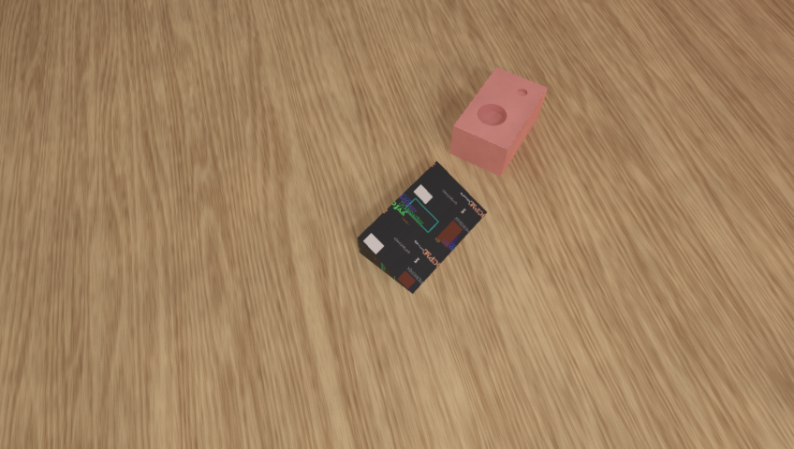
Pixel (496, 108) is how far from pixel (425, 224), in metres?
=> 0.11 meters
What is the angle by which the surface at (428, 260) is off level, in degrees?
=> 23 deg
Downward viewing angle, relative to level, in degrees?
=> 58 deg
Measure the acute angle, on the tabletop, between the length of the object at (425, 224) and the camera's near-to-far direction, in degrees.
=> 41 deg
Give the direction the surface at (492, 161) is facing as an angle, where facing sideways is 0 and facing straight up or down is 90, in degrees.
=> 0 deg
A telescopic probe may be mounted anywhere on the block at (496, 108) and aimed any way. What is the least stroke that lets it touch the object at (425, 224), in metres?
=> 0.03 meters
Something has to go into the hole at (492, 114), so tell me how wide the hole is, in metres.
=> 0.02 meters
